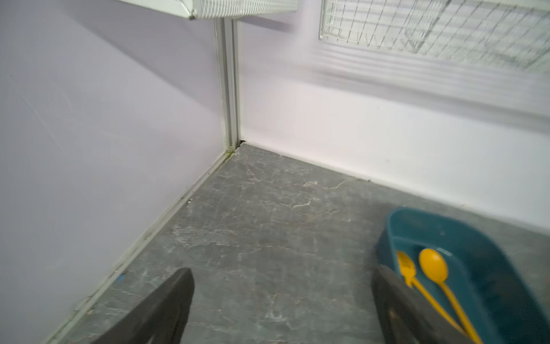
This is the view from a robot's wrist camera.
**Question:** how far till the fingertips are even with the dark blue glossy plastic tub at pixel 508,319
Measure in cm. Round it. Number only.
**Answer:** 7

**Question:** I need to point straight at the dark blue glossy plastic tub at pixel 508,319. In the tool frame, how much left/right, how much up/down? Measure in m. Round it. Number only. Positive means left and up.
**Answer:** (-0.29, -0.18)

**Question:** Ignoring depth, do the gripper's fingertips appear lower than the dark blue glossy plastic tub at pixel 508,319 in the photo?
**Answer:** no

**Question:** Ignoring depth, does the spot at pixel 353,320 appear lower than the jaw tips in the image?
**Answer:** yes

